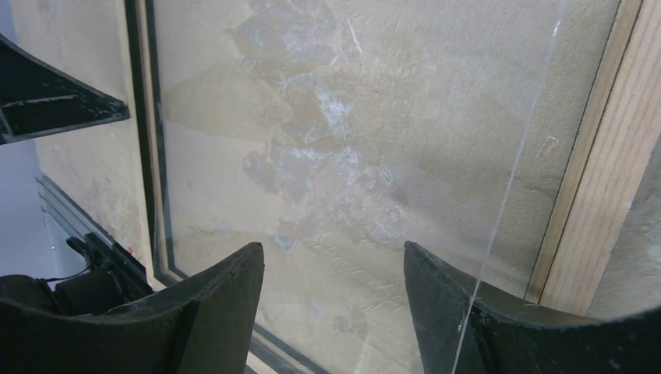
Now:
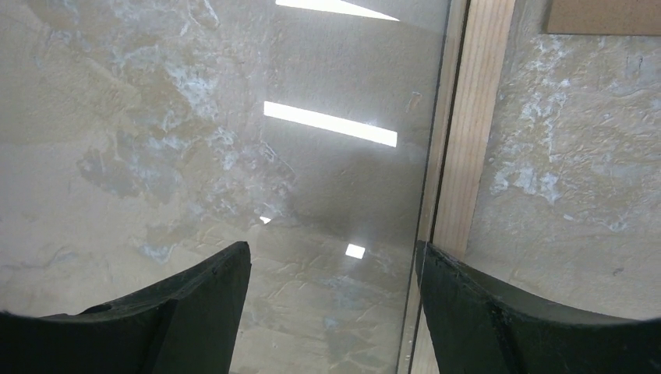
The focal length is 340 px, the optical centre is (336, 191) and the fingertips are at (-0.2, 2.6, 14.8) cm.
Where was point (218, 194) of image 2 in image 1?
[338, 205]
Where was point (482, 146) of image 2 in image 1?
[622, 212]
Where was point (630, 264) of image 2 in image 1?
out of view
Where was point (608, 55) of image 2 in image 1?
out of view
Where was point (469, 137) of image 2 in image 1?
[603, 197]
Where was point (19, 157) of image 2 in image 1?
[210, 148]
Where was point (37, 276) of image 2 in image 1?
[204, 239]
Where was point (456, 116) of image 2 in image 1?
[589, 172]
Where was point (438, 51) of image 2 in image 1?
[585, 95]
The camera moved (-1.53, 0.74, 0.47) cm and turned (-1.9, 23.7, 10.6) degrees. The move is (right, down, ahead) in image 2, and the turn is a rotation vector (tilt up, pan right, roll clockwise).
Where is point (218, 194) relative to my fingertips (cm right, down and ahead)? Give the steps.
Match in image 1: (338, 205)
Lens distortion: small
Corrected for the turn = (338, 205) rotated by (1.9, -23.7, -10.6) degrees = (192, 208)
Shift in x = 192 − 218 = -26 px
Pixels from centre = 192 − 336 = -144 px
Depth = (focal length × move right − pixels from centre × move ahead) / shift = (340 × (-1.53) − (-144) × 0.47) / (-26) = (-520.2 − (-67.68)) / (-26) = -452.52 / (-26) = 17.4 cm
Right of the camera = (x − centre x) × depth / focal length = (218 − 336) × 17.4 / 340 = -6.0 cm
Down from the camera = (y − centre y) × depth / focal length = (194 − 191) × 17.4 / 340 = 0.2 cm
Offset = (right, down, depth) − fingertips = (-6.0, 0.2, 17.4) − (-0.2, 2.6, 14.8) = (-5.8, -2.4, 2.6) cm
Is that point where the fingertips would close? no
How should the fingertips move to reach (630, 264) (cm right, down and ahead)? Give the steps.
Match in image 1: out of view, so can't triangulate
Depth ≈ 15.3 cm
Right of the camera ≈ 13.5 cm
Down from the camera ≈ 3.3 cm
Offset = (right, down, depth) − fingertips = (13.5, 3.3, 15.3) − (-0.2, 2.6, 14.8) = (13.7, 0.7, 0.5) cm
Is that point where the fingertips would close? no
